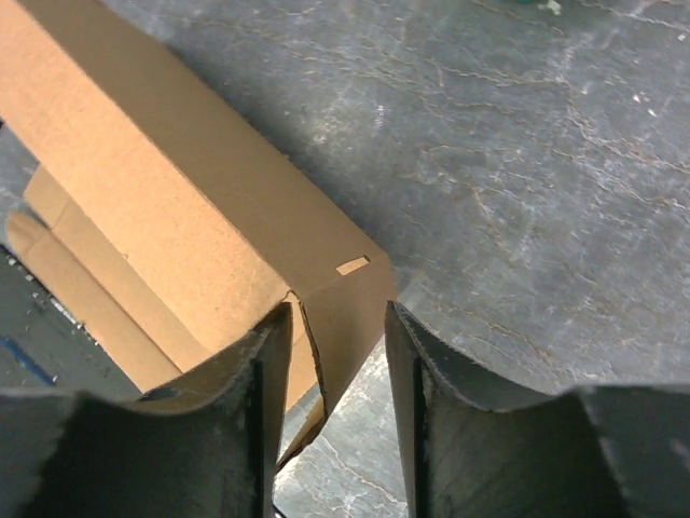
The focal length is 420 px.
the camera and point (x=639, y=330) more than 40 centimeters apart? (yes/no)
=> no
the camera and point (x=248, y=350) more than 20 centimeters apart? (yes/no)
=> no
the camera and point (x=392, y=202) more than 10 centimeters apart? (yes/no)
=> yes
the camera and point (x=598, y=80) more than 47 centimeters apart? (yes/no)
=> no
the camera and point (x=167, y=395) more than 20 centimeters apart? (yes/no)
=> no
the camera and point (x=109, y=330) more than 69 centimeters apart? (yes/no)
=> no
